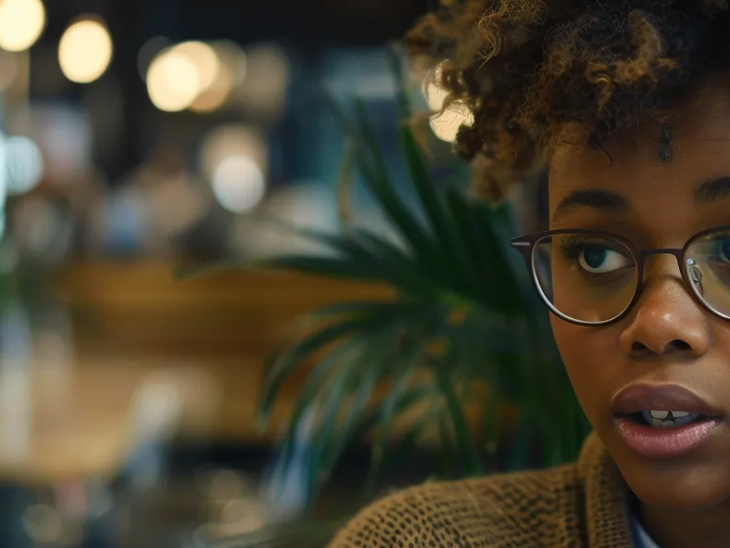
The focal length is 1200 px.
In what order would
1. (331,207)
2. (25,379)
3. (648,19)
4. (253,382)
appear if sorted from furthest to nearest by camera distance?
1. (331,207)
2. (253,382)
3. (25,379)
4. (648,19)

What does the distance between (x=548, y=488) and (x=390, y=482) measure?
310 cm

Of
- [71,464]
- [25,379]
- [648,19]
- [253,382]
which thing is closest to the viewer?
[648,19]

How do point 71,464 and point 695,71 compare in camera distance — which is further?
point 71,464

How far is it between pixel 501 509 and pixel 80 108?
845 cm

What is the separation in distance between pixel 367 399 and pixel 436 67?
0.50 meters

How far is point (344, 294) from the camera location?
218 inches

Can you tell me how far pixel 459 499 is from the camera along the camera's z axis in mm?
1045

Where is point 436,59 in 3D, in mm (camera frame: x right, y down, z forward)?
(70, -209, 1178)

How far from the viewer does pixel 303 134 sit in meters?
9.07

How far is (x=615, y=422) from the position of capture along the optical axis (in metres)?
0.90

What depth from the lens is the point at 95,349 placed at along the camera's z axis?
6.28m

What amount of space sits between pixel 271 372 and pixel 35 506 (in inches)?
113

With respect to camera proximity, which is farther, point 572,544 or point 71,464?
point 71,464

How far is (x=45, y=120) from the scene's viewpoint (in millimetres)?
9228

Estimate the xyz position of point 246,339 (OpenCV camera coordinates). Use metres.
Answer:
(-0.58, 0.33, 6.18)

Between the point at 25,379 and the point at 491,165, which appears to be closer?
the point at 491,165

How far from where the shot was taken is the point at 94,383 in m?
5.08

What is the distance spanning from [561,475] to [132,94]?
7.78 metres

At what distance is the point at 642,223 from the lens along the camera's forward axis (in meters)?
0.87

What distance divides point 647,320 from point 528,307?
0.58 metres

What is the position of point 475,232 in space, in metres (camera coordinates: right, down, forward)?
(0.13, -0.05, 1.42)

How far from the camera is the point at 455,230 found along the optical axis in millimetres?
1431
